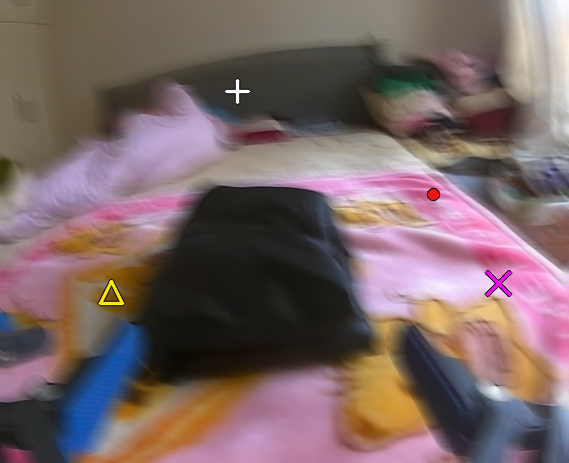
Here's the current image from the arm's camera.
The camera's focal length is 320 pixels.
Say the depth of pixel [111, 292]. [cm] roughly 41.5 cm
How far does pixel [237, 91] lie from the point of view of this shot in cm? roughly 205.1 cm
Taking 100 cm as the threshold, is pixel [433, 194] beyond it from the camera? no
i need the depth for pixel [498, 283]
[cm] roughly 33.0 cm
